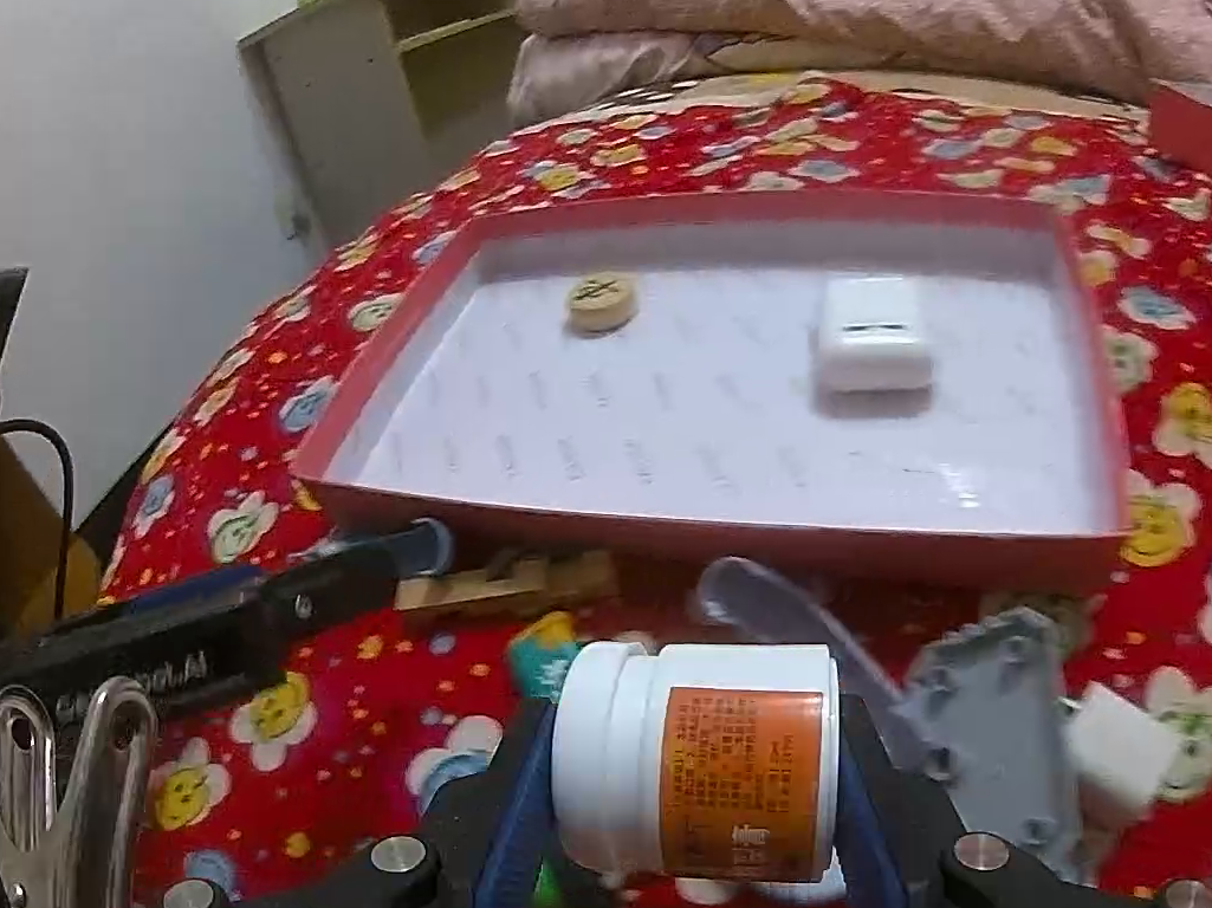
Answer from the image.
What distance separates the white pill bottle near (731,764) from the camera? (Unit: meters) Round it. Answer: 0.10m.
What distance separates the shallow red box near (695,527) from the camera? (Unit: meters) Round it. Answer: 0.20m.
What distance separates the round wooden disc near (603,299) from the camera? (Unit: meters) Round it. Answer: 0.30m.
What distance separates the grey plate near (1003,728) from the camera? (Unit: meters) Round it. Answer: 0.17m.
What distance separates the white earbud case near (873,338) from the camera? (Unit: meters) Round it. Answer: 0.24m.
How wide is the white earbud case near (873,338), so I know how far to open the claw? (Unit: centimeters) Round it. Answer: 4cm.
